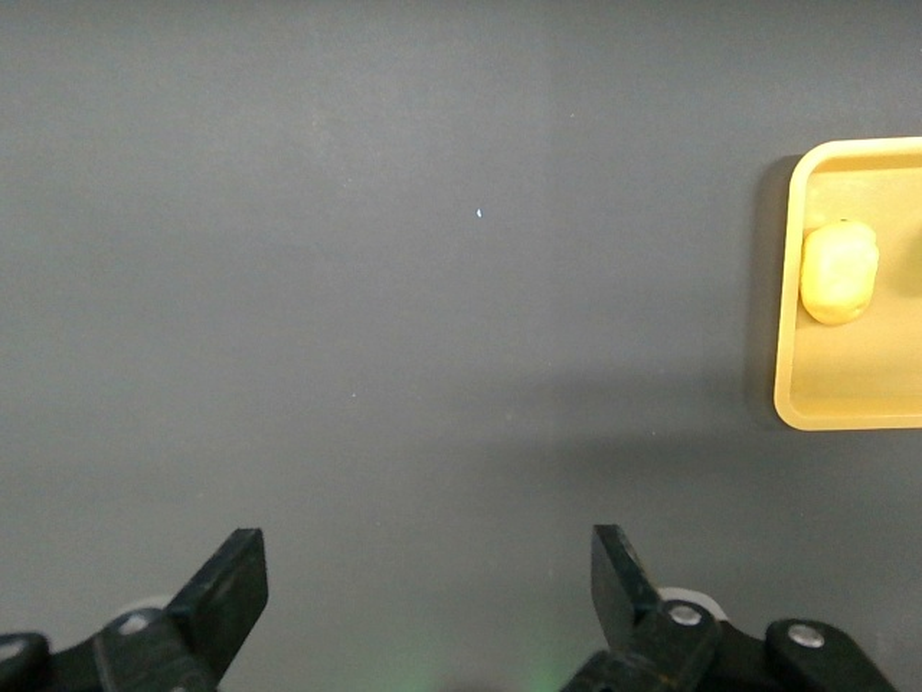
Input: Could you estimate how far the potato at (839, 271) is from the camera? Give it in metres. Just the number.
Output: 0.482
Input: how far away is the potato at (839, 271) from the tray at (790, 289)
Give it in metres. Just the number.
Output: 0.041
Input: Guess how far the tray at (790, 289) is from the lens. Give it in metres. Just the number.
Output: 0.513
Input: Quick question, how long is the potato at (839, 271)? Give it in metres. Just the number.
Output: 0.093
